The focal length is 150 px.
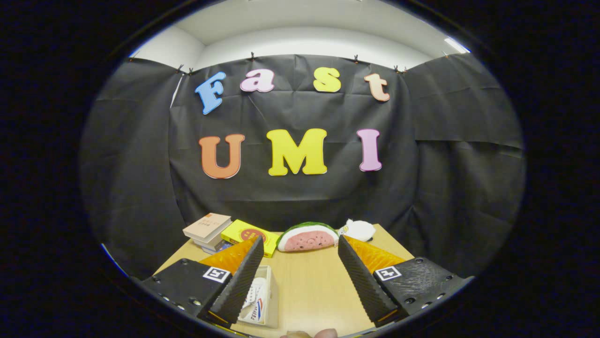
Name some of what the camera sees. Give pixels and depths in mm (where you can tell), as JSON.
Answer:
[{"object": "clear storage box", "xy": [262, 295]}, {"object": "wooden table", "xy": [314, 291]}, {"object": "watermelon-slice plush", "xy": [307, 237], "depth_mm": 606}, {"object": "yellow flat box", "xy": [243, 234], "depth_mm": 622}, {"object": "white plush toy", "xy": [359, 230], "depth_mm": 639}]

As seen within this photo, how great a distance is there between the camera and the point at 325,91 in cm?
86.2

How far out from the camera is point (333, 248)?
2.082 feet

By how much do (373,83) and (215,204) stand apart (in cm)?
151.9

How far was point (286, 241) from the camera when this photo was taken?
1.972ft

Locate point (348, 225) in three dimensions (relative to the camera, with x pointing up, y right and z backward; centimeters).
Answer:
(-30.9, 22.2, -69.6)

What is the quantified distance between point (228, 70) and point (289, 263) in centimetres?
147.1

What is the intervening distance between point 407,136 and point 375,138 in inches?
11.39

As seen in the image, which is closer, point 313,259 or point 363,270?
point 363,270

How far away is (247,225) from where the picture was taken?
70.0 cm

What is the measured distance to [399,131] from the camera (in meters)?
0.899

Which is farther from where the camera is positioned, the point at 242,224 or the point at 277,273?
the point at 242,224

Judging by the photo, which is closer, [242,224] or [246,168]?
[242,224]

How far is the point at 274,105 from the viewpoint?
856mm

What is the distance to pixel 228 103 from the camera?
2.744ft

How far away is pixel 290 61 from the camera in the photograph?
804 mm

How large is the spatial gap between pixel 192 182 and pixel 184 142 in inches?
13.47

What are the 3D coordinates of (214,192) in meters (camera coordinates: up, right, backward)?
(-0.154, -0.600, -0.872)
